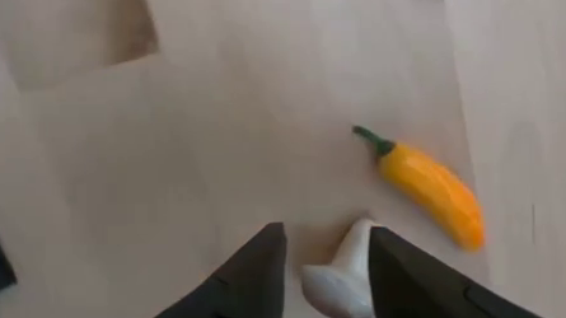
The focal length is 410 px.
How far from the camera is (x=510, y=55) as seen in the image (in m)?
0.143

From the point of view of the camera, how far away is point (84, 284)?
145 millimetres

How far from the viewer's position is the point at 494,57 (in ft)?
0.469

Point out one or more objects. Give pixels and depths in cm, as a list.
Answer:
- orange pepper (427, 188): 13.8 cm

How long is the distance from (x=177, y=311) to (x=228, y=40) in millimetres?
95

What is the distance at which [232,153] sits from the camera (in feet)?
0.462

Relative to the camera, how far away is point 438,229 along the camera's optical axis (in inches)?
6.04

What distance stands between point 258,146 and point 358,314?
2.50 inches

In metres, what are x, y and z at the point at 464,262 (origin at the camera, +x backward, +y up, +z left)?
(-0.157, -0.040, -0.071)

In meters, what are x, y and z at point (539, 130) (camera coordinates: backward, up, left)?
(-0.150, 0.010, -0.095)

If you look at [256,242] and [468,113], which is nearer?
[256,242]

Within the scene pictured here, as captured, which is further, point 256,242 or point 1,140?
point 1,140

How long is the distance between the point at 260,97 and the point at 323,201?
1.69 inches

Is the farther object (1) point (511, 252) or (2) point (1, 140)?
(1) point (511, 252)

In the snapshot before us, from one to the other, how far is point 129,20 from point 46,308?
0.338 ft

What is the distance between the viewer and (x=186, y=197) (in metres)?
0.142

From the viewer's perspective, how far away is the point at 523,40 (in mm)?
143

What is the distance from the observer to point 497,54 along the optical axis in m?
0.143
